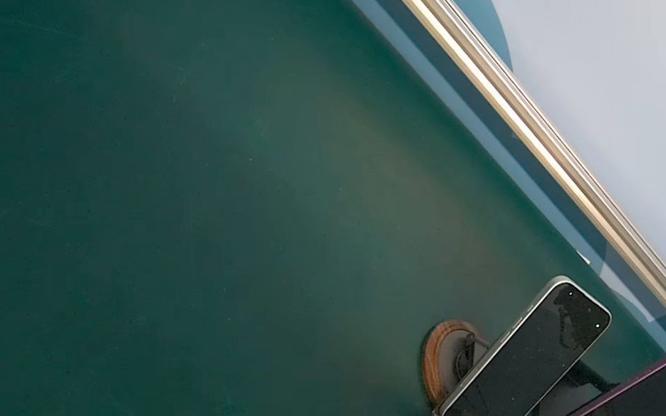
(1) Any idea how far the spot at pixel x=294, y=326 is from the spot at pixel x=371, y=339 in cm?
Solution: 6.3
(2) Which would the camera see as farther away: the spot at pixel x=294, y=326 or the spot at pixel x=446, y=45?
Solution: spot at pixel x=446, y=45
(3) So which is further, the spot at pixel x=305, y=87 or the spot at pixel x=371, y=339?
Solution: spot at pixel x=305, y=87
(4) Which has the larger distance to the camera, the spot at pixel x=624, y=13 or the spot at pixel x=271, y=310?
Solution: spot at pixel x=624, y=13
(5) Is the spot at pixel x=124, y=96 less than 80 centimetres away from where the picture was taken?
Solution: Yes.
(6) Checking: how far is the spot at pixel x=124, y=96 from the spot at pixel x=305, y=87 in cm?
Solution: 14.4
